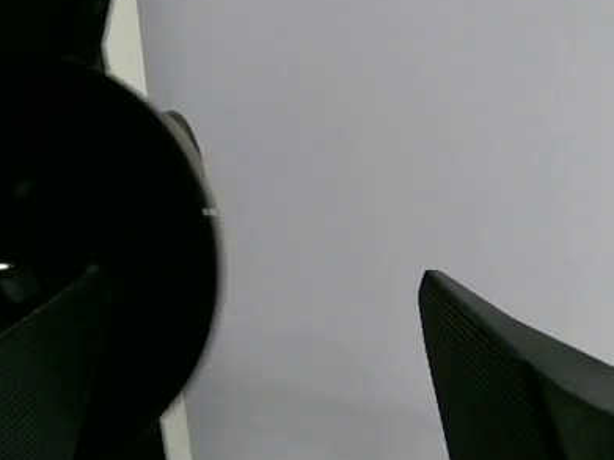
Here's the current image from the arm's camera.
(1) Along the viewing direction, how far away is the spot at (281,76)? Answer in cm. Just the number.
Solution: 59.0
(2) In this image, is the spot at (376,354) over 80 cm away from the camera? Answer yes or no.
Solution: No.
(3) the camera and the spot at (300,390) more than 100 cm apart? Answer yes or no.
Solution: No.
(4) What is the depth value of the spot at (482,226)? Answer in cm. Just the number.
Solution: 58.2
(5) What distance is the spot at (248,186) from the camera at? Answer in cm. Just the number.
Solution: 60.1
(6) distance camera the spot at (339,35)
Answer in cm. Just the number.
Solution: 58.3
